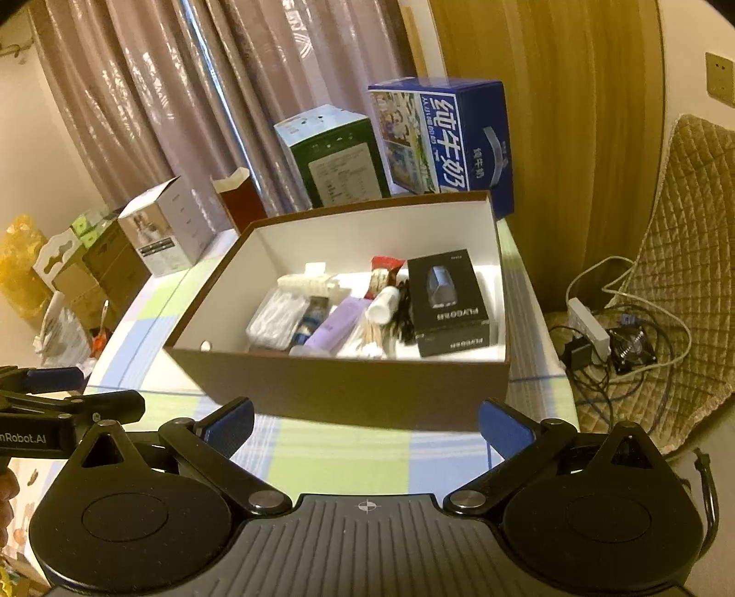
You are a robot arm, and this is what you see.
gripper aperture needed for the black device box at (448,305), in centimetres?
7.8 cm.
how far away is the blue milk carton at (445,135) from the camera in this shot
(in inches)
17.5 in.
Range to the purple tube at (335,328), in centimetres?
42.7 cm.
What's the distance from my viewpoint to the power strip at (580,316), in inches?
24.7 in.
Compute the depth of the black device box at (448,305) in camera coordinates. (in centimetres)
36.0 cm.
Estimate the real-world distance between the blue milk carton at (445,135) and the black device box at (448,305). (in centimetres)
26.8 cm.
